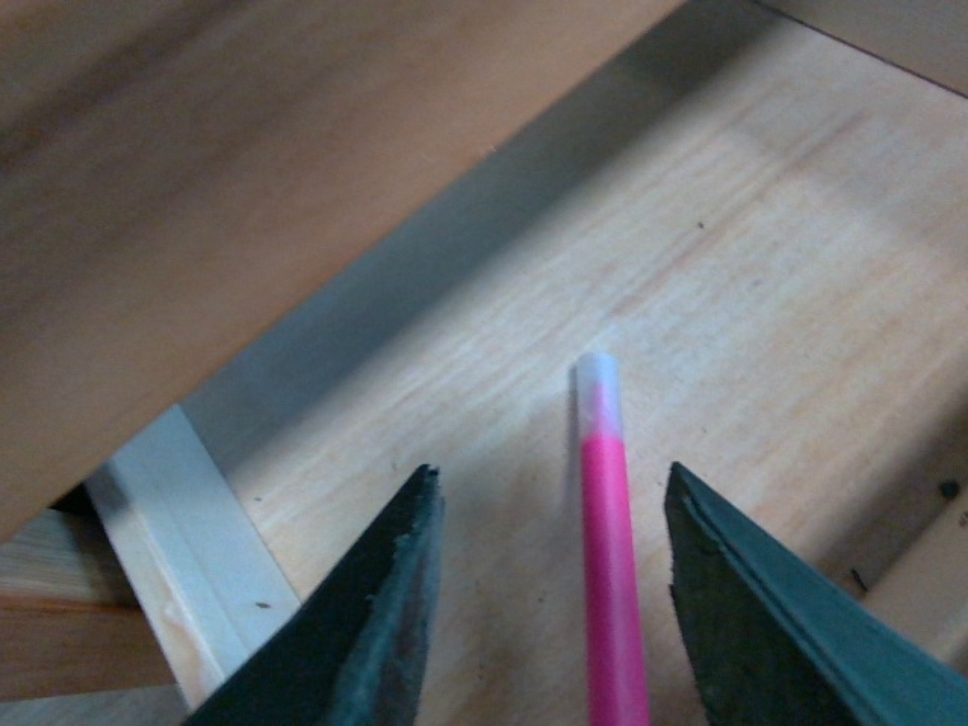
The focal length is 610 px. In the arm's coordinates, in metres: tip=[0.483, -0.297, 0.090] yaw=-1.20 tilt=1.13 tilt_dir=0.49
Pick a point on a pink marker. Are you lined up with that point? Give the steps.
Pink marker: at (616, 658)
Going straight down, the gripper lands at: (572, 594)
Error right in the picture ≈ 0.009 m
Error up in the picture ≈ -0.015 m
Picture right, in the arm's axes = (cos(yaw), sin(yaw)) = (cos(-1.20), sin(-1.20)) = (0.362, -0.932)
Picture up, in the arm's axes = (-sin(yaw), cos(yaw)) = (0.932, 0.362)
Move = error right * picture right + error up * picture up = 0.009 * (0.362, -0.932) + (-0.015) * (0.932, 0.362) = (-0.011, -0.014) m
Target = tip + move = (0.483, -0.297) + (-0.011, -0.014) = (0.472, -0.311) m
Length of the move = sqrt((-0.011)^2 + (-0.014)^2) = 0.018 m
Lined up (within 0.02 m)? 0.018 < 0.02, so yes
